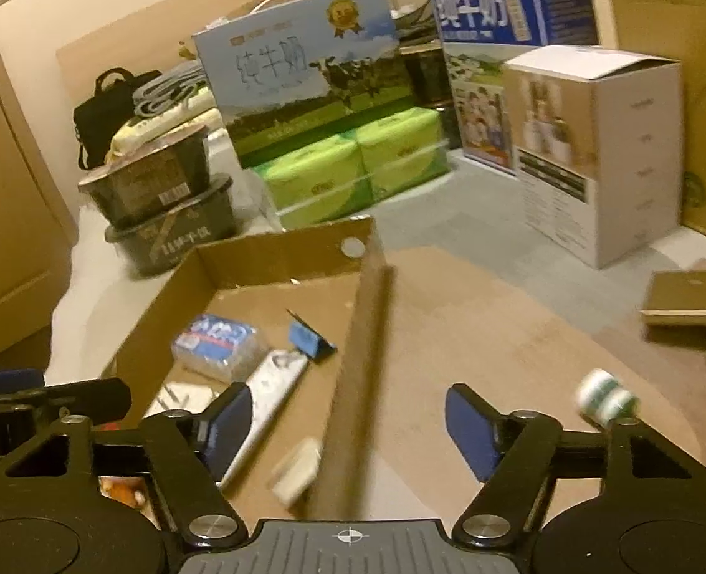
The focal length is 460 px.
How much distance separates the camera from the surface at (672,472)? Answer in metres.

roughly 0.066 m

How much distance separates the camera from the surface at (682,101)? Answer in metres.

roughly 0.341 m

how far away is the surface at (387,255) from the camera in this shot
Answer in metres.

roughly 0.522 m

